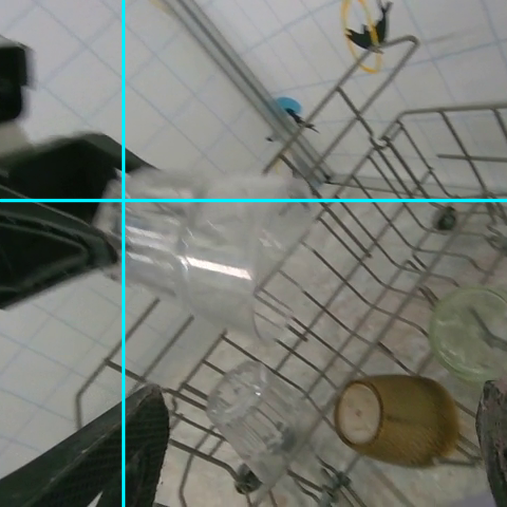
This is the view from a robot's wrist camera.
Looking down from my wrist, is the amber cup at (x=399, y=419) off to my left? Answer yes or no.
no
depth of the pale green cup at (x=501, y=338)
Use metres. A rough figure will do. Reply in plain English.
That's 0.24 m.
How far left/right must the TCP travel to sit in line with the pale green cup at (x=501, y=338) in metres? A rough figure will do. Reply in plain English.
I'd say 0.11 m to the right.
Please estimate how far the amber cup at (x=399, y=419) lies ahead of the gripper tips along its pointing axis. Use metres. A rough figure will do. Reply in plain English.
Looks like 0.15 m.
